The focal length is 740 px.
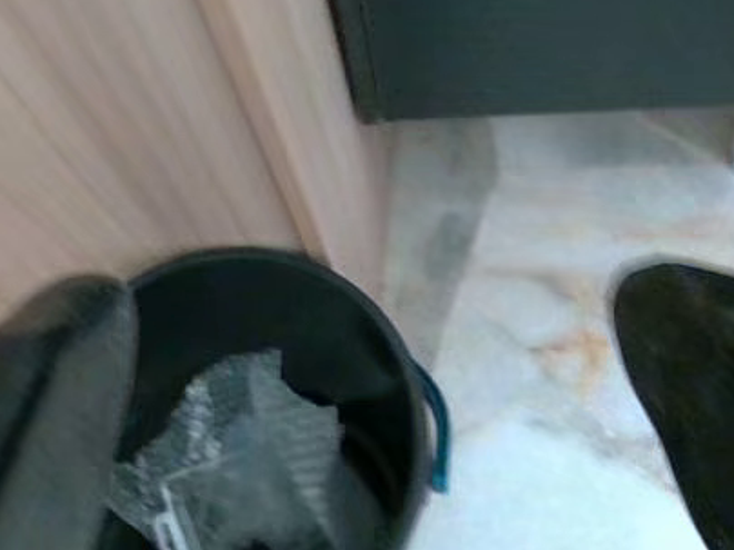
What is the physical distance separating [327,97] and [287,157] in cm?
9.8

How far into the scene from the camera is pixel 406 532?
46.6 cm

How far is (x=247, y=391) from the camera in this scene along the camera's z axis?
524 mm

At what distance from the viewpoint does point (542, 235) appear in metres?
0.842

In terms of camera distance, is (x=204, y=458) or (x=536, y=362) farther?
(x=536, y=362)

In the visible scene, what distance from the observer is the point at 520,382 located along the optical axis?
0.772 m

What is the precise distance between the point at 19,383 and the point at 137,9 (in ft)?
1.172

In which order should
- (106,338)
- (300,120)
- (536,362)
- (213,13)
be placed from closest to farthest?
(106,338)
(213,13)
(300,120)
(536,362)

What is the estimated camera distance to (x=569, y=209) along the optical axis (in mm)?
850

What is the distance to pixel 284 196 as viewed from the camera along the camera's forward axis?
543 mm

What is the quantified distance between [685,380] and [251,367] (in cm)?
45.6

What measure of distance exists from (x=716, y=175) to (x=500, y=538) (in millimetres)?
459

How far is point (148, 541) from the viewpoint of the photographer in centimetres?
54.8

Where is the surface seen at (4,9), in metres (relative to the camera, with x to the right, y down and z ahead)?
(-0.196, -0.144, 0.377)

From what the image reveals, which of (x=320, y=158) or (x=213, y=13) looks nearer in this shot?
(x=213, y=13)

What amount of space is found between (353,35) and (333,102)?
6.2cm

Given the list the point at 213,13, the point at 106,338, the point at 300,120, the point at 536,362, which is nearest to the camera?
the point at 106,338

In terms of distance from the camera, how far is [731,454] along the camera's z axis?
8.2 centimetres

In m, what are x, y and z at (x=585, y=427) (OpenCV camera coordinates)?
(0.207, 0.146, 0.742)

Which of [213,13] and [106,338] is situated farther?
[213,13]

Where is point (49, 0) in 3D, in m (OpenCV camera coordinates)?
(-0.168, -0.146, 0.371)

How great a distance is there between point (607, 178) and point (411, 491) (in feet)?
1.686

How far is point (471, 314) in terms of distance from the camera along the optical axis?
0.810 metres
